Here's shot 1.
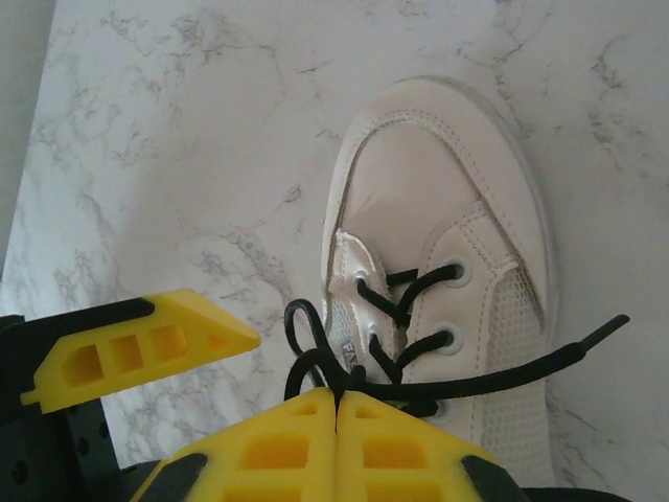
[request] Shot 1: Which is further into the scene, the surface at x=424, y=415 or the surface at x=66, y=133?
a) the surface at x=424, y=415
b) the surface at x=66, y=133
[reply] b)
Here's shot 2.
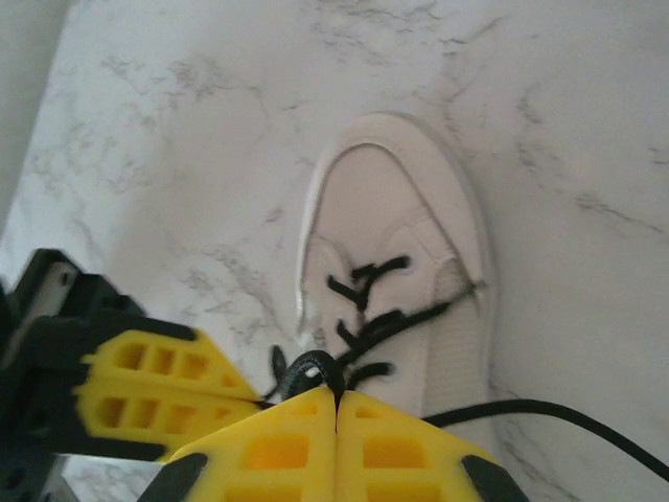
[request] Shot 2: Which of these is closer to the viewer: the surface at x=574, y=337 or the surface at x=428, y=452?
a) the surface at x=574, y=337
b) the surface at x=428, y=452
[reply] b)
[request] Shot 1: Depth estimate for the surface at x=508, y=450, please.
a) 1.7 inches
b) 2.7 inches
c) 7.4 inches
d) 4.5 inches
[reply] d)
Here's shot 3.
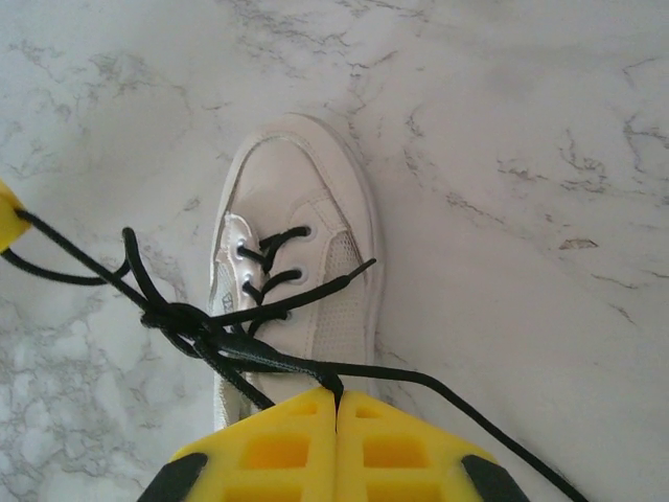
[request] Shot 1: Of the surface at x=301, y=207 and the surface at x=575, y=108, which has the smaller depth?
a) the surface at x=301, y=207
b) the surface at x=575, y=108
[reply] b)
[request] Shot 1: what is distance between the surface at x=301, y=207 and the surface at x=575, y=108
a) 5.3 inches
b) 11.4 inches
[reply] a)
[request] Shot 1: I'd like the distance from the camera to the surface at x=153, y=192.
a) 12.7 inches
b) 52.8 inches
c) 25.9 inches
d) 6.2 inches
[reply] a)
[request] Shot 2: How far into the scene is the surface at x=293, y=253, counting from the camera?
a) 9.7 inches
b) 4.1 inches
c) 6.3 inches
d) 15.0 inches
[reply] a)
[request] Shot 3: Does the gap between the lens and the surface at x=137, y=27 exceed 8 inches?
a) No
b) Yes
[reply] b)
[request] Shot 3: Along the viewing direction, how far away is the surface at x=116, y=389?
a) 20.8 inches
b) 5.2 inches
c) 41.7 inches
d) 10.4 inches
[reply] d)
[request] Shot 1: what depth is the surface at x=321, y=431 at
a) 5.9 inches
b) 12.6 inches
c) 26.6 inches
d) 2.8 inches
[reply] d)
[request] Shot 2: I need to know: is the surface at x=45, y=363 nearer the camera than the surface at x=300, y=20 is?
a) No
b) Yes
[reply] b)
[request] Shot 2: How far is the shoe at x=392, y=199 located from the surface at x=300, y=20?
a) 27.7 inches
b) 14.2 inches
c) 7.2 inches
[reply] c)
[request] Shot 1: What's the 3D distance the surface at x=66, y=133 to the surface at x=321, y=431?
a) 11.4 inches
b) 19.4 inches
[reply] b)
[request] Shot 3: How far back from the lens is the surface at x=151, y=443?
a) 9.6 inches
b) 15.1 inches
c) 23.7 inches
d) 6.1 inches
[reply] a)
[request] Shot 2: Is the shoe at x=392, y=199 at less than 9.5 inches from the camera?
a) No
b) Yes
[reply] b)
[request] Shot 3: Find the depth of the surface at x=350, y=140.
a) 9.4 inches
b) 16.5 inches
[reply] a)
